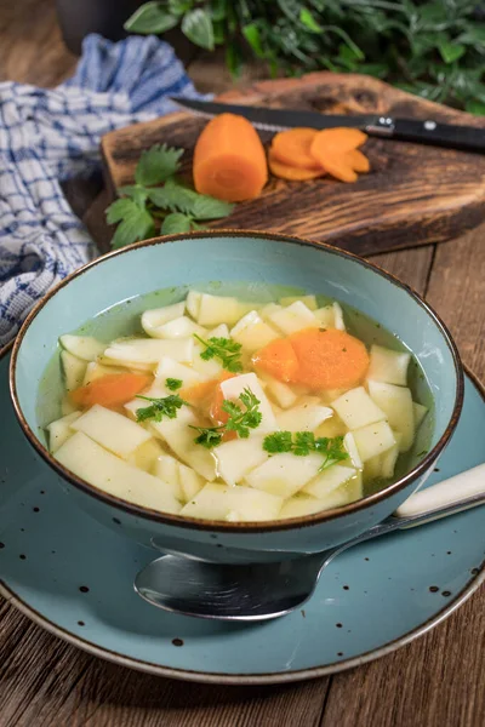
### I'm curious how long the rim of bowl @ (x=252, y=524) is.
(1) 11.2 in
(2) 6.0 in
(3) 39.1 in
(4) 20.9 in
(2)

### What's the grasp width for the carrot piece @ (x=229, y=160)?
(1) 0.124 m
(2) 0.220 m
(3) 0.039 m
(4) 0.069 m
(3)

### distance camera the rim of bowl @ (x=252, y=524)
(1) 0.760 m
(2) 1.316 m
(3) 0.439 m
(3)

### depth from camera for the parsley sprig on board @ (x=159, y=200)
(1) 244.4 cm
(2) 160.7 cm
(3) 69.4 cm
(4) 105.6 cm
(3)

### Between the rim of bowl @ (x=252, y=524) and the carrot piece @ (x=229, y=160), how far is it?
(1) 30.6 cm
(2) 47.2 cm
(1)

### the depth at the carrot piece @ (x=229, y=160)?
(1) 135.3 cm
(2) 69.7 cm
(2)

